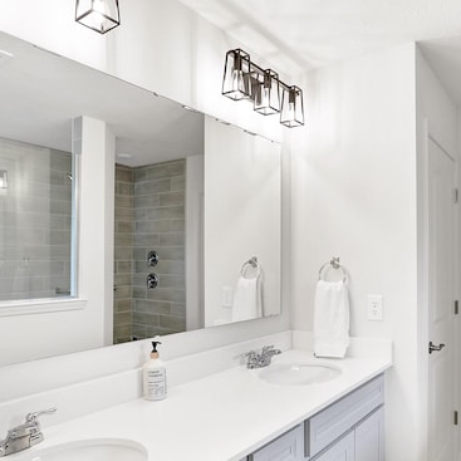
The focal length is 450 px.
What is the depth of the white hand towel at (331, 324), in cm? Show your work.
Endpoints: (331, 280), (331, 358)
Actual span ≈ 38.6 cm
Span in the image = 358 − 280 = 78 px
Depth = focal length × actual span / span in the image = 450 × 38.6 / 78 = 222.7 cm
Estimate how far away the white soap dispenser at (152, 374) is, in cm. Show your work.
Endpoints: (154, 340), (154, 400)
Actual span ≈ 21.0 cm
Span in the image = 400 − 340 = 60 px
Depth = focal length × actual span / span in the image = 450 × 21.0 / 60 = 157.5 cm
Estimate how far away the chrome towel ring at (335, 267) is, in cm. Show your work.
Endpoints: (317, 275), (349, 275)
Actual span ≈ 16.7 cm
Span in the image = 349 − 317 = 32 px
Depth = focal length × actual span / span in the image = 450 × 16.7 / 32 = 234.8 cm
